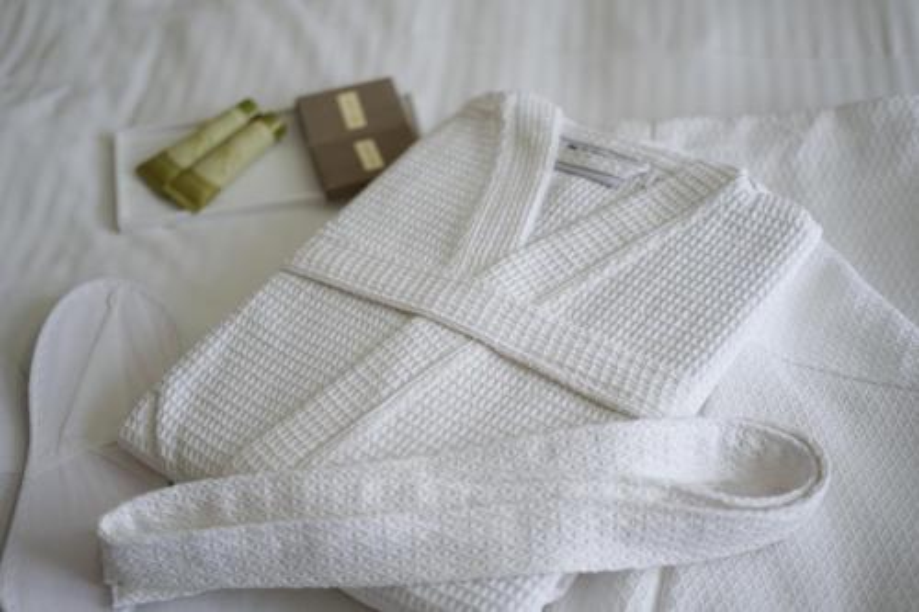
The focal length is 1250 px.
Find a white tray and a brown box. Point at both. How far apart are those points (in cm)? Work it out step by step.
White tray: pixel (236, 199), depth ≈ 90.0 cm
Brown box: pixel (353, 135), depth ≈ 90.5 cm
Difference in the image plane ≈ 9.7 cm
Depth difference = 90.5 - 90.0 = 0.5 cm
Total distance = sqrt(difference in the image plane^2 + depth difference^2) = sqrt(9.7^2 + 0.5^2) = 9.7 cm
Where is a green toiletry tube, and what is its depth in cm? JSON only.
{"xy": [195, 146], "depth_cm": 90.2}
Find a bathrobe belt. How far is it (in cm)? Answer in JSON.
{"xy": [475, 487], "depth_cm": 66.4}
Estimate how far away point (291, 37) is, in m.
0.988
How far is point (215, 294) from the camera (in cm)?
85.3
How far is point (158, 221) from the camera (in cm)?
88.6
